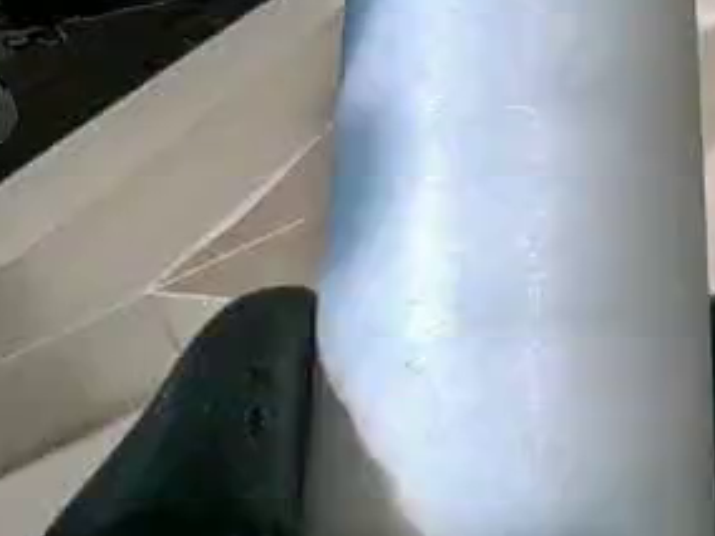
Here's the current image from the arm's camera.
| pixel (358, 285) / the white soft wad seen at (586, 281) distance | No white soft wad in view. |
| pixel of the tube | (512, 285) |
